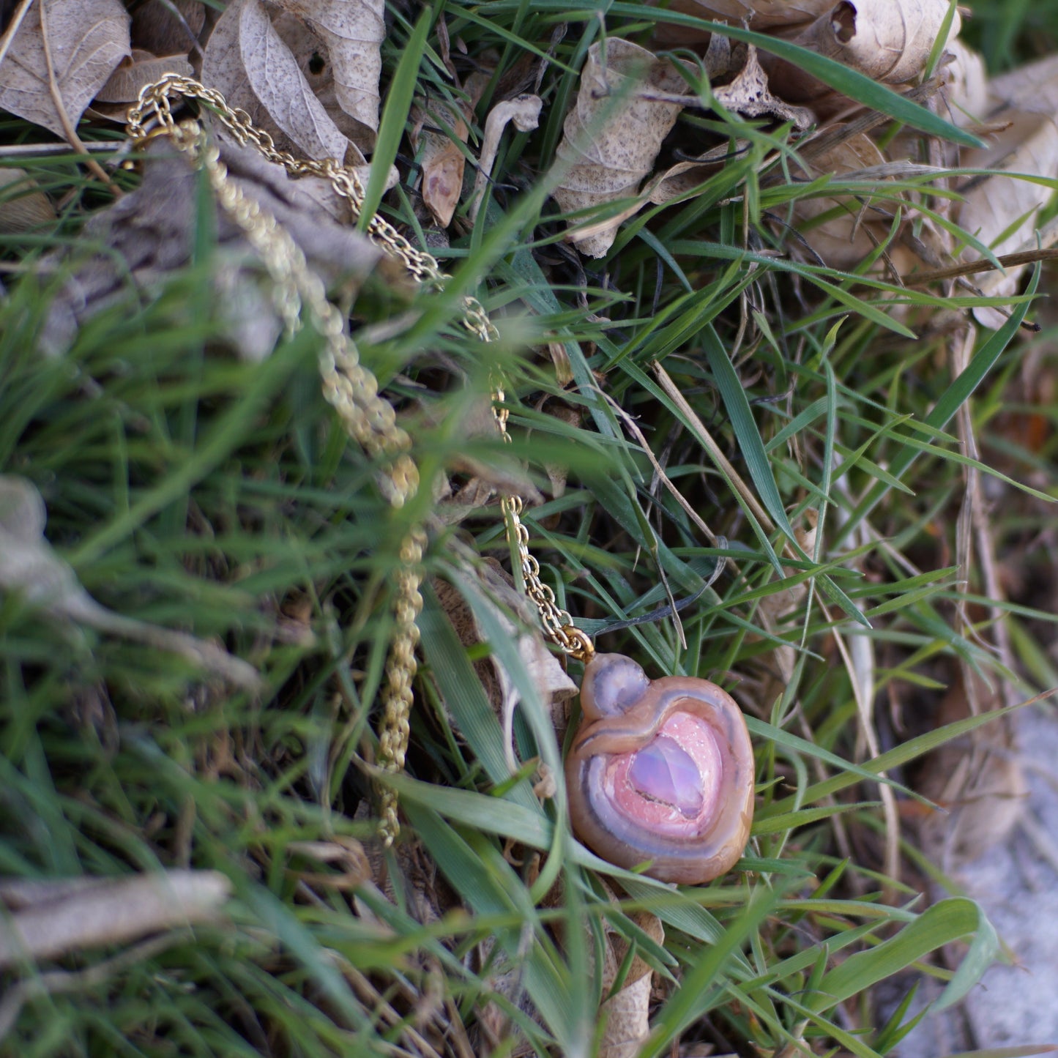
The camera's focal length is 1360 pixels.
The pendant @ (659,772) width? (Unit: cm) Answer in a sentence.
Side to side, the width of the pendant @ (659,772) is about 2.4 centimetres.
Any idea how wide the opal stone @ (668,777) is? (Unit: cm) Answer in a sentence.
The opal stone @ (668,777) is roughly 0.8 centimetres across.
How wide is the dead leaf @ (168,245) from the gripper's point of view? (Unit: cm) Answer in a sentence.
From the image, the width of the dead leaf @ (168,245) is estimated at 2.7 centimetres.
